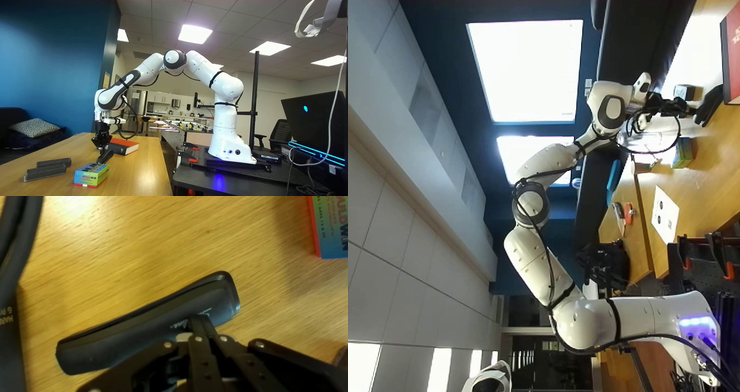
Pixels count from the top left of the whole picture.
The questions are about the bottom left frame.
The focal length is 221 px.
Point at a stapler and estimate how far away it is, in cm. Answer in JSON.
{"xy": [143, 328], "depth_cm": 16.8}
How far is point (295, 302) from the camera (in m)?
0.218
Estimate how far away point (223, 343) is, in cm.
12.3
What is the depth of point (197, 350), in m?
0.111
